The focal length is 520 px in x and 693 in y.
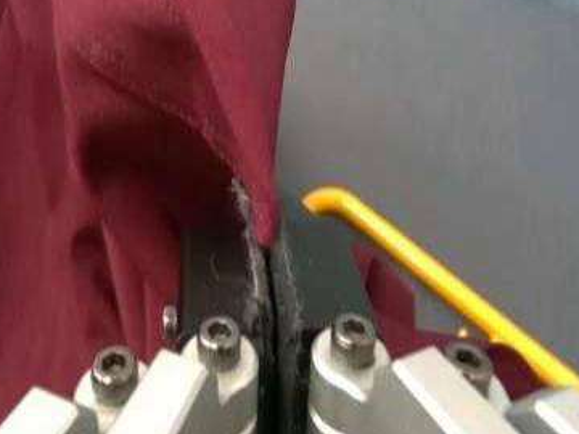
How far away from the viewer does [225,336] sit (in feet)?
0.301

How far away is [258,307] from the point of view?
3.96 inches

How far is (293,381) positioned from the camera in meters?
0.097

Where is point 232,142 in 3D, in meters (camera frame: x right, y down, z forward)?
(-0.013, -0.013, 0.120)

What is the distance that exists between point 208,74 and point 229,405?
2.21 inches

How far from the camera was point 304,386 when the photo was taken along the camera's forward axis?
0.320 ft

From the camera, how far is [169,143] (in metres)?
0.128

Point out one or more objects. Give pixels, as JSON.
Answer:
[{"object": "thin yellow hanger", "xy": [446, 291]}]

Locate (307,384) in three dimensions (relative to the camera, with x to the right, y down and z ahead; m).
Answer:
(0.003, 0.023, 0.097)

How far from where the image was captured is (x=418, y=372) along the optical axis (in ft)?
0.266

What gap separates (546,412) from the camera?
3.16 inches

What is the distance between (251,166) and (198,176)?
0.020 m

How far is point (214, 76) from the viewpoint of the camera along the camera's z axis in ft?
0.378
